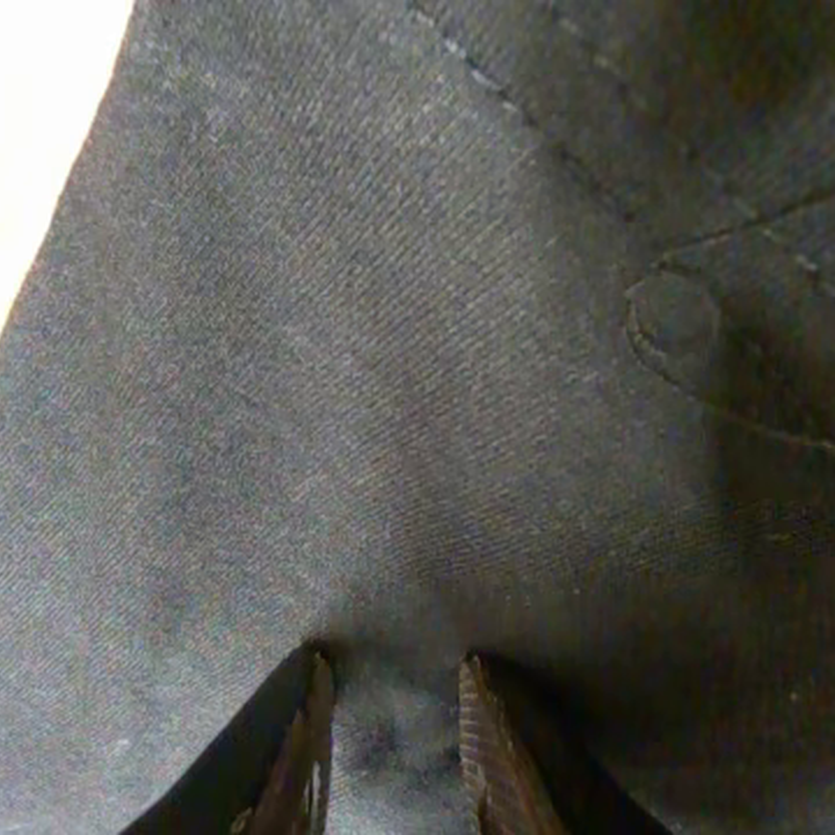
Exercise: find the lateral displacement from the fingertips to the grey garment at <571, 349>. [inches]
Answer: right 0.7 inches
